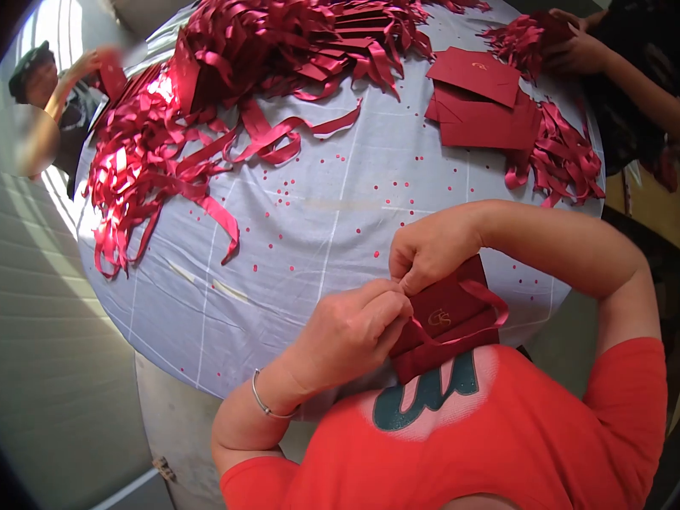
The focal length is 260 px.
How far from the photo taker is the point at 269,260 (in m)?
0.328

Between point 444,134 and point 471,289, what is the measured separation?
0.714 feet

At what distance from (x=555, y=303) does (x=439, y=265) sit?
260 millimetres

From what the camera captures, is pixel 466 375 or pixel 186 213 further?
pixel 186 213

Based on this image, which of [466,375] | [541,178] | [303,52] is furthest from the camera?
[303,52]

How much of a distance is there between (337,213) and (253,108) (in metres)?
0.232

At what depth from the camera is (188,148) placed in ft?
1.205

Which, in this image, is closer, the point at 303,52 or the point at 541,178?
the point at 541,178

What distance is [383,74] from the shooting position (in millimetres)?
338

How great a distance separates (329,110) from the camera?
355 mm

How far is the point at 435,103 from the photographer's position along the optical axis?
0.324 meters

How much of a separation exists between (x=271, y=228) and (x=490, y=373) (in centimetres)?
30.4

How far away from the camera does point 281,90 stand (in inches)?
14.41

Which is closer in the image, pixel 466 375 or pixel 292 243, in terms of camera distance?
pixel 466 375

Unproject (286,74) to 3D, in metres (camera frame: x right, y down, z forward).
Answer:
(-0.094, -0.300, 0.355)

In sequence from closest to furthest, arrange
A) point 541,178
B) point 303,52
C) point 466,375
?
point 466,375 → point 541,178 → point 303,52

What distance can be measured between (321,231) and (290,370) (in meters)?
0.172

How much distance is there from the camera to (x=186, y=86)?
31.6 centimetres

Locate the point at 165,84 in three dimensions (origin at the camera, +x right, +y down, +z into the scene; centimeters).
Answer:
(-37.0, -35.4, 36.5)

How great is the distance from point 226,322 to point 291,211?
0.171m

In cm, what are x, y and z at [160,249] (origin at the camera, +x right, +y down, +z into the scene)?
(-28.3, -0.9, 34.1)

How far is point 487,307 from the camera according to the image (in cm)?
27.5

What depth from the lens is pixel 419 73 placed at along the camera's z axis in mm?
357
